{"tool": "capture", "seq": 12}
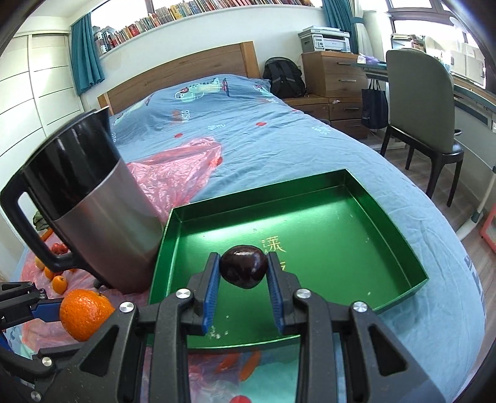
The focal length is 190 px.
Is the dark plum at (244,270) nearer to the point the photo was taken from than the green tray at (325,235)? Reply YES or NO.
YES
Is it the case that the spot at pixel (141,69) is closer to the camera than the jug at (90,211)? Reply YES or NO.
NO
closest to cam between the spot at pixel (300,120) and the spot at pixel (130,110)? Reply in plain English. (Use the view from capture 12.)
Comparing how far the spot at pixel (300,120) and the spot at pixel (130,110) are from the camera, the nearer is the spot at pixel (300,120).
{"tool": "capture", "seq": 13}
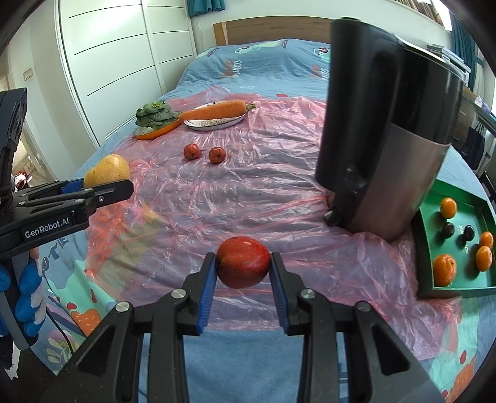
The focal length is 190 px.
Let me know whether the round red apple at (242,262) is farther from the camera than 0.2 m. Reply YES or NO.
NO
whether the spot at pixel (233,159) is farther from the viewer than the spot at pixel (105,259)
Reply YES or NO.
YES
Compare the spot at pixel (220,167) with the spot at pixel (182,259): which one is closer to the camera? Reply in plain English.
Looking at the spot at pixel (220,167) and the spot at pixel (182,259), the camera sits closer to the spot at pixel (182,259).
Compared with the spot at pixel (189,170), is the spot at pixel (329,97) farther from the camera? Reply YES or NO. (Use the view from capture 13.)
NO
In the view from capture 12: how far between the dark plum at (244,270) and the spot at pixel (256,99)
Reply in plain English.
From the dark plum at (244,270) to the spot at pixel (256,99) it is 1.218 m.
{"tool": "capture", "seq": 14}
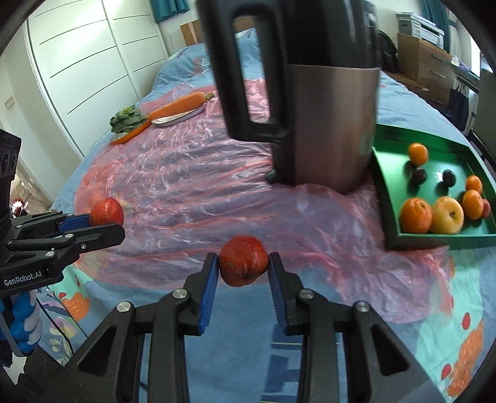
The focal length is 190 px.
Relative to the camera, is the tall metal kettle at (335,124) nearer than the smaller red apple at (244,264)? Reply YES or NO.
NO
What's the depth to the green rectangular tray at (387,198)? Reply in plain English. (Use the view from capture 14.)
The green rectangular tray at (387,198) sits 0.166 m from the camera.
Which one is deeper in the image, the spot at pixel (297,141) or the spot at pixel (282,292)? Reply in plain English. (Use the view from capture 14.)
Comparing the spot at pixel (282,292) with the spot at pixel (297,141), the object at greater depth is the spot at pixel (297,141).
